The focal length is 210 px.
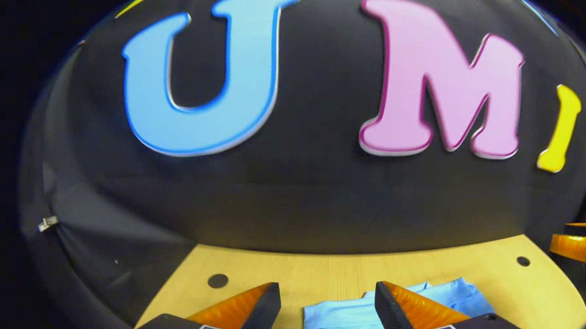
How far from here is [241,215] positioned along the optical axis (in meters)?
0.437

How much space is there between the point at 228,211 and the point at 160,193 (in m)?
0.188

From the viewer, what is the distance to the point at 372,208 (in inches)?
14.94

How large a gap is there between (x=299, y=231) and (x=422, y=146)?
318 millimetres

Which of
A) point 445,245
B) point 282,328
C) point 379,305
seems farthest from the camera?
point 445,245

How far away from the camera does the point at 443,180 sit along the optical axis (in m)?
0.327

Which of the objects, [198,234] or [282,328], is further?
[198,234]

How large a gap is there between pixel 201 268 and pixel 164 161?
339 millimetres

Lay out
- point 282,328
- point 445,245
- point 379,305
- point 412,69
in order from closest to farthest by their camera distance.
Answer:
point 379,305
point 412,69
point 282,328
point 445,245

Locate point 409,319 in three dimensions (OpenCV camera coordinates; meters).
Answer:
(0.055, 0.089, 0.066)

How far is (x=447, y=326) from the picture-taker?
0.045 m

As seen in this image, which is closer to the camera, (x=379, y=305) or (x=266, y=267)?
(x=379, y=305)

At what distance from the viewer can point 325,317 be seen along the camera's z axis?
300 millimetres

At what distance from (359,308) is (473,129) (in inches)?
17.68

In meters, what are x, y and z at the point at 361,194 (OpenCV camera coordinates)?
(0.125, 0.061, 0.367)

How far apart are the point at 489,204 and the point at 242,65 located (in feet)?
2.012

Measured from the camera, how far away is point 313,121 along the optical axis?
0.319 metres

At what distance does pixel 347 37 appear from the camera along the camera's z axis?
247 millimetres

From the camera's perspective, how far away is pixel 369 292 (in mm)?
350

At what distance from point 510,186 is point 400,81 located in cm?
41.6

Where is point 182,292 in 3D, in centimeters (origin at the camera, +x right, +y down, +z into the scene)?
(-30.3, 33.7, 37.9)

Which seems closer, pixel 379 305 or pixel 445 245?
pixel 379 305

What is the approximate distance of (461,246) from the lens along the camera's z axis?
1.395 ft
